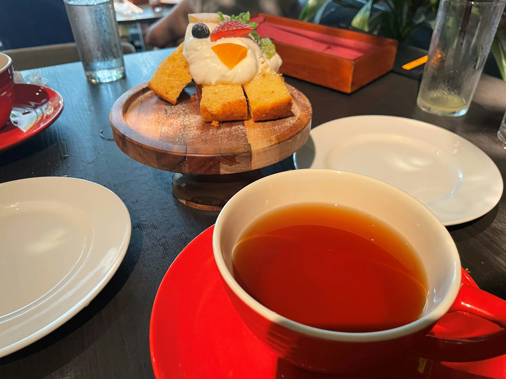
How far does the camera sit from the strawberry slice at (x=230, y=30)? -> 46.7cm
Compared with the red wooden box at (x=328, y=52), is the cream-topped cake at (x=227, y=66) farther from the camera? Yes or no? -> No
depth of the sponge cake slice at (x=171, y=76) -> 48.9cm
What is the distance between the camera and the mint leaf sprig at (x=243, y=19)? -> 51.2cm
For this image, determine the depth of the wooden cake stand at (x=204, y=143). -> 41.4cm
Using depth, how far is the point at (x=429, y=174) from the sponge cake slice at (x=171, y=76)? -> 29.2cm
